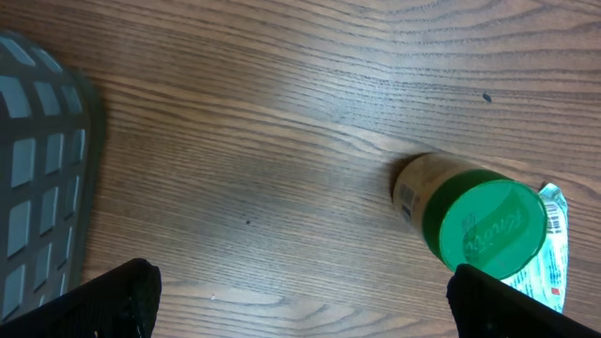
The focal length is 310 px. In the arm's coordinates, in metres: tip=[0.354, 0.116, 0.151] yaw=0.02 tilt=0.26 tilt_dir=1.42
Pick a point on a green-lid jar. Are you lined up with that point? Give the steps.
Green-lid jar: pixel (476, 214)
Spot straight below the gripper: (292, 171)
Error right in the image: about 0.105 m
Error up in the image: about -0.008 m
Image right, in the arm's axes = (cos(yaw), sin(yaw)) = (cos(0.02), sin(0.02)) = (1.000, 0.020)
Image up, in the arm's axes = (-sin(yaw), cos(yaw)) = (-0.020, 1.000)
Move = error right * image right + error up * image up = 0.105 * (1.000, 0.020) + (-0.008) * (-0.020, 1.000) = (0.105, -0.006) m
New position = tip + move = (0.354, 0.116) + (0.105, -0.006) = (0.459, 0.110) m
Length of the move = sqrt(0.105^2 + (-0.006)^2) = 0.105 m
Lined up (within 0.02 m)? 0.105 >= 0.02, so no
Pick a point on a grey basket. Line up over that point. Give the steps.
Grey basket: pixel (49, 97)
Spot straight below the gripper: (292, 171)
Error right in the image: about -0.130 m
Error up in the image: about 0.056 m
Image right, in the arm's axes = (cos(yaw), sin(yaw)) = (cos(0.02), sin(0.02)) = (1.000, 0.020)
Image up, in the arm's axes = (-sin(yaw), cos(yaw)) = (-0.020, 1.000)
Move = error right * image right + error up * image up = -0.130 * (1.000, 0.020) + 0.056 * (-0.020, 1.000) = (-0.131, 0.053) m
New position = tip + move = (0.354, 0.116) + (-0.131, 0.053) = (0.223, 0.169) m
Length of the move = sqrt((-0.131)^2 + 0.053^2) = 0.141 m
Already lined up (within 0.02 m)? 0.141 >= 0.02, so no
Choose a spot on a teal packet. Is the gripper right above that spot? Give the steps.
Teal packet: pixel (539, 281)
Spot straight below the gripper: (292, 171)
Error right in the image: about 0.204 m
Error up in the image: about -0.087 m
Image right, in the arm's axes = (cos(yaw), sin(yaw)) = (cos(0.02), sin(0.02)) = (1.000, 0.020)
Image up, in the arm's axes = (-sin(yaw), cos(yaw)) = (-0.020, 1.000)
Move = error right * image right + error up * image up = 0.204 * (1.000, 0.020) + (-0.087) * (-0.020, 1.000) = (0.206, -0.083) m
New position = tip + move = (0.354, 0.116) + (0.206, -0.083) = (0.560, 0.033) m
Length of the move = sqrt(0.206^2 + (-0.083)^2) = 0.222 m
Lined up (within 0.02 m)? 0.222 >= 0.02, so no
